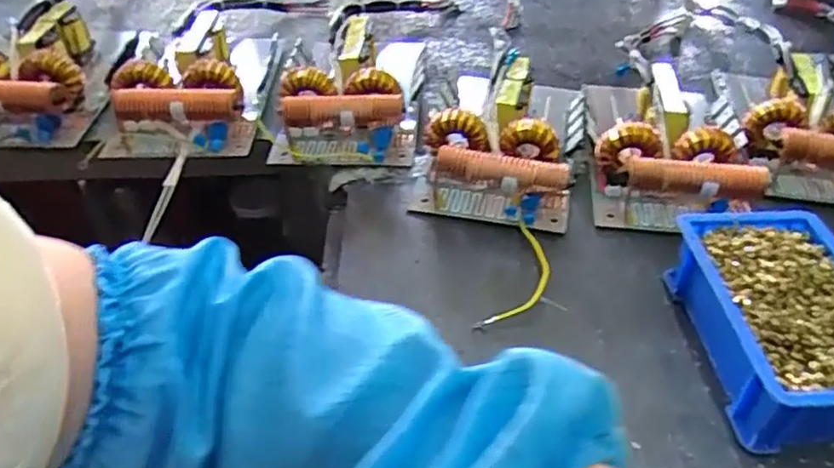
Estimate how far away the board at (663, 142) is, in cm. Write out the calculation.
Endpoints: (654, 22), (745, 209)
Actual size: about 18.2 cm
Size in pixels = sqrt((745 - 654)^2 + (209 - 22)^2) = 208 px
Focal length: about 640 px
Depth = focal length * actual size / size in pixels = 640 * 18.2 / 208 = 56.0 cm
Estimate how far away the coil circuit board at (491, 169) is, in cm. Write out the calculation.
Endpoints: (519, 55), (488, 222)
Actual size: about 15.2 cm
Size in pixels = sqrt((519 - 488)^2 + (222 - 55)^2) = 170 px
Depth = focal length * actual size / size in pixels = 640 * 15.2 / 170 = 57.2 cm
